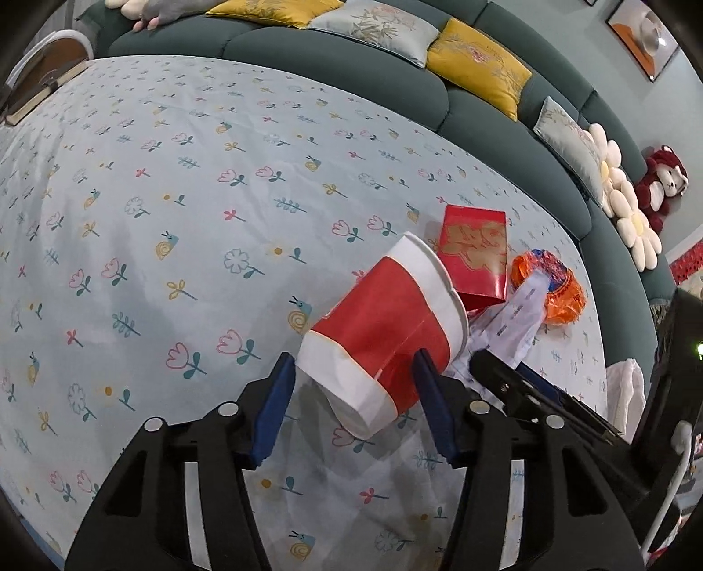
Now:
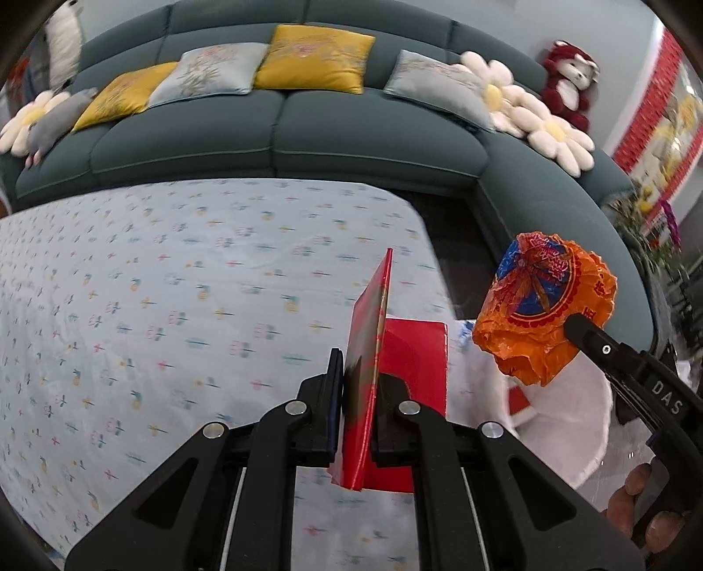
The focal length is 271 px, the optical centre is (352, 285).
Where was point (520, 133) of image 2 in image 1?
[611, 214]
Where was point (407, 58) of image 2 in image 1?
[552, 106]
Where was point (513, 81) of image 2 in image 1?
[619, 165]
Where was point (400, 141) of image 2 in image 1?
[540, 183]
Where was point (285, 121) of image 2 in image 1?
[457, 114]
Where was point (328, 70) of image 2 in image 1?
[495, 86]
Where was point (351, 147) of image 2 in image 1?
[504, 168]
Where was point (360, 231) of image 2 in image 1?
[565, 263]
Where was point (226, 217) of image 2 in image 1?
[484, 194]
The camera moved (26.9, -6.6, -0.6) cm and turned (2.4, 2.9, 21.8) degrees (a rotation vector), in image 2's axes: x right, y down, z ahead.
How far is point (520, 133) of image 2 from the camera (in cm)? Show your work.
Same point in image 1: (611, 214)
Lens distortion: too large to triangulate
Estimated depth ≈ 97.0 cm
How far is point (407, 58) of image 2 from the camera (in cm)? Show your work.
Same point in image 1: (552, 106)
Lens distortion: too large to triangulate
Estimated depth ≈ 83.7 cm
